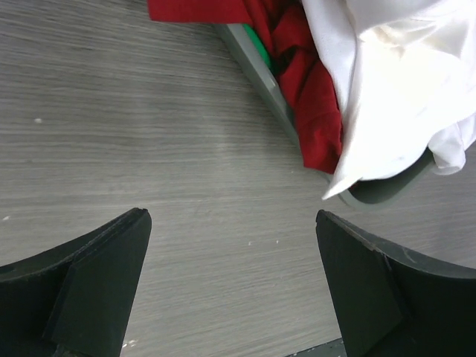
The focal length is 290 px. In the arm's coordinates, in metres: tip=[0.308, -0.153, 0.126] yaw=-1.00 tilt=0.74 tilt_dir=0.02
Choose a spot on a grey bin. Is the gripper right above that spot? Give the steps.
Grey bin: at (383, 192)
Where the gripper would land: (175, 169)
Offset right in the picture ≈ 0.186 m
Offset up in the picture ≈ -0.028 m
Picture right, in the arm's axes = (cos(yaw), sin(yaw)) = (cos(-1.00), sin(-1.00)) = (0.540, -0.841)
Picture up, in the arm's axes = (-sin(yaw), cos(yaw)) = (0.841, 0.540)
Move = offset right · picture right + offset up · picture up = 0.186 · (0.540, -0.841) + (-0.028) · (0.841, 0.540) = (0.077, -0.172) m
New position = tip + move = (0.308, -0.153) + (0.077, -0.172) = (0.385, -0.325) m
Length of the move = √(0.077² + (-0.172)²) = 0.188 m
Lined up (within 0.02 m)? 0.188 ≥ 0.02, so no
